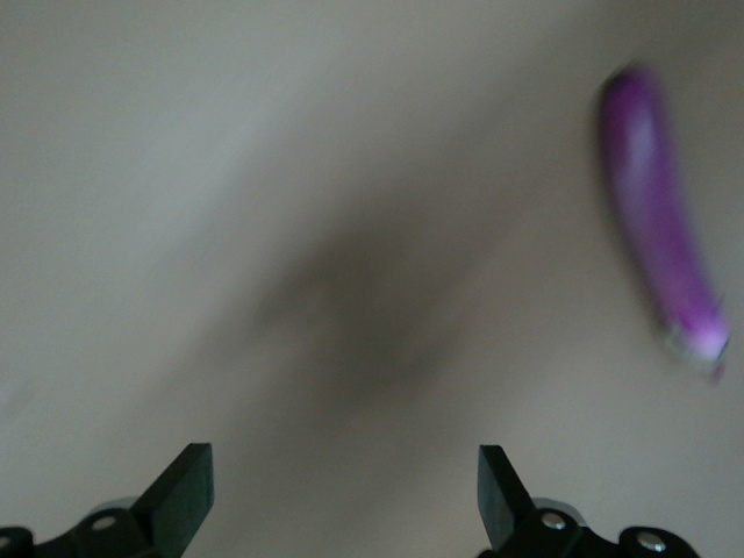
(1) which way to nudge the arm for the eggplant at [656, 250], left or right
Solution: right
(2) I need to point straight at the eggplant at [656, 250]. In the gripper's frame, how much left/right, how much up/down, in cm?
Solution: 19.5 to the right, 7.3 up
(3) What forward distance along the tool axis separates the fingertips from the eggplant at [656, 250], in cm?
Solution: 13.7
